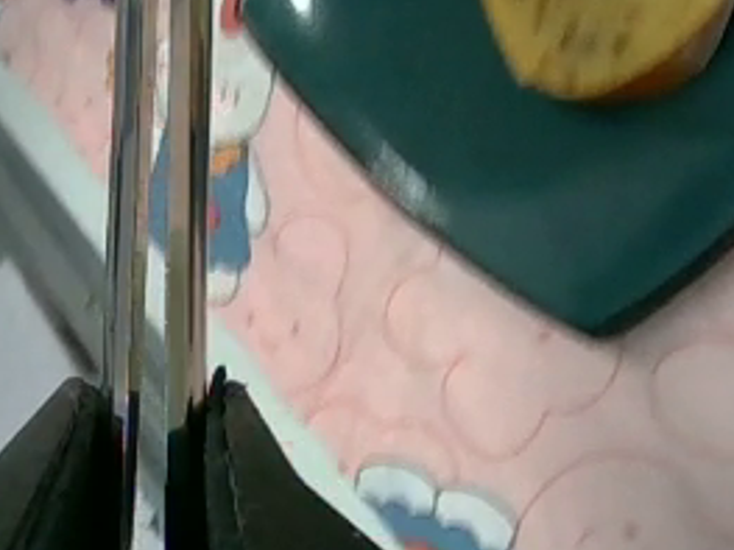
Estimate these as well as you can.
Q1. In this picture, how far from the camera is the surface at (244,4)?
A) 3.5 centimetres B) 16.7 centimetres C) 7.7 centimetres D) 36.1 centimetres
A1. D) 36.1 centimetres

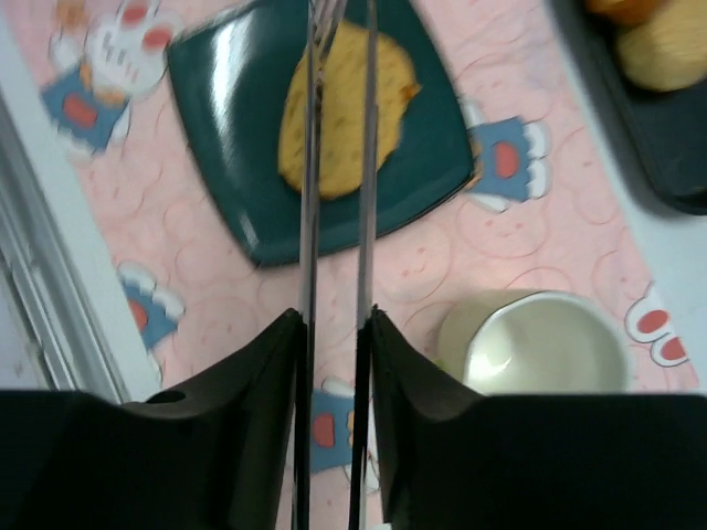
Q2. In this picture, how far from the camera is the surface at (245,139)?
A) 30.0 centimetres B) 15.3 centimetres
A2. A) 30.0 centimetres

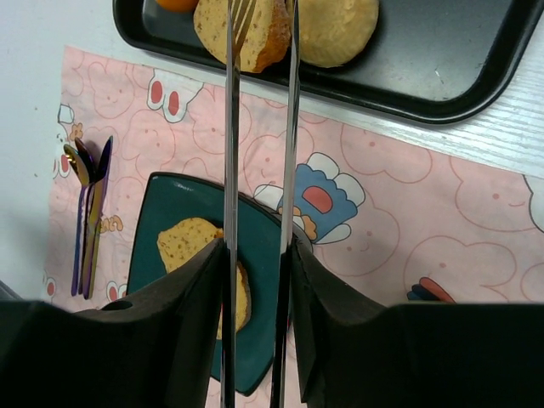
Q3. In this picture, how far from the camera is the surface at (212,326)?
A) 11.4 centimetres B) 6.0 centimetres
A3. A) 11.4 centimetres

